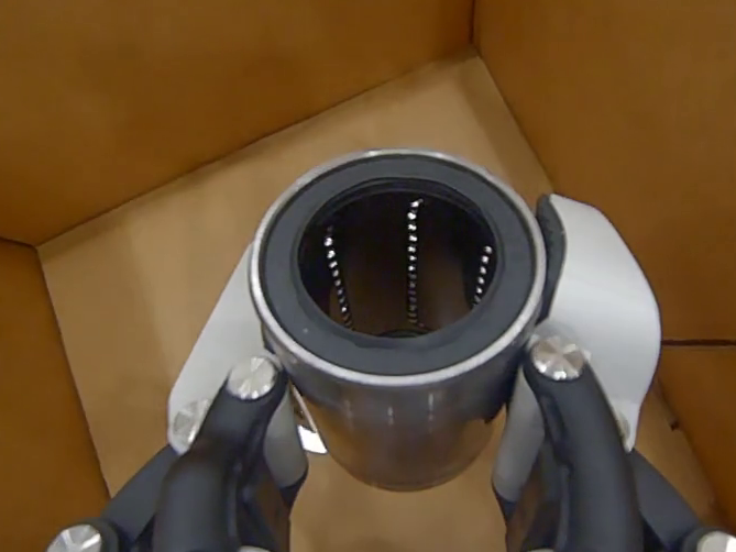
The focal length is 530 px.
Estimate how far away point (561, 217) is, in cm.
10.4
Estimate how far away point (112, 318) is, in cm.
22.5
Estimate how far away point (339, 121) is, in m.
0.224
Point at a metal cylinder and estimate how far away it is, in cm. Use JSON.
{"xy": [397, 272], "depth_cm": 12.2}
